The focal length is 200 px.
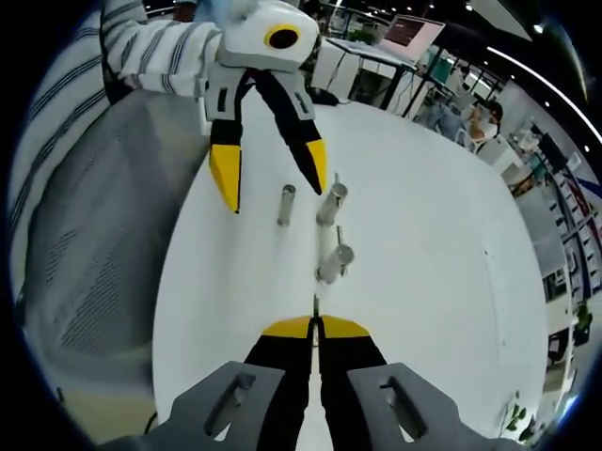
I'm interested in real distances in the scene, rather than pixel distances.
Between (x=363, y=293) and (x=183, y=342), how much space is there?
21.7 centimetres

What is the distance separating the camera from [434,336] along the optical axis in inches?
8.33

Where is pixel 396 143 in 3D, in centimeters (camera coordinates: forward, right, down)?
(42.5, 20.9, -21.1)

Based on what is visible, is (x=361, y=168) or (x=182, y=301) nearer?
(x=182, y=301)

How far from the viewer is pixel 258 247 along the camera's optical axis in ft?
0.752

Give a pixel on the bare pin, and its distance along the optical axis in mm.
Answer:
(286, 204), 212 mm

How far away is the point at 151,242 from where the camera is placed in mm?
202

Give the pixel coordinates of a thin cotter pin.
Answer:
(315,306)

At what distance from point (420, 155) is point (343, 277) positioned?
398mm

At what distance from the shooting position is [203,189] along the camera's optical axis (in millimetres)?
253

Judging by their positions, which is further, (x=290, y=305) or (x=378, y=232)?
(x=378, y=232)

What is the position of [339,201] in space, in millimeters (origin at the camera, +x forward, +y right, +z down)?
(213, 30, -30)

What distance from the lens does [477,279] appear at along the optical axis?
0.277 meters

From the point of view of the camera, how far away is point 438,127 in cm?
142.3

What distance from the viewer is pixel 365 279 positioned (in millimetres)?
237

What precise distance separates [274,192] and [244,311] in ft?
0.538

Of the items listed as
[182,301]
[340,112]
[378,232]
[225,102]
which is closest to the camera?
[225,102]

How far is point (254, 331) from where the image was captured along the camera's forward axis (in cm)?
18.2

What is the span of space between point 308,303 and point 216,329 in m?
0.105
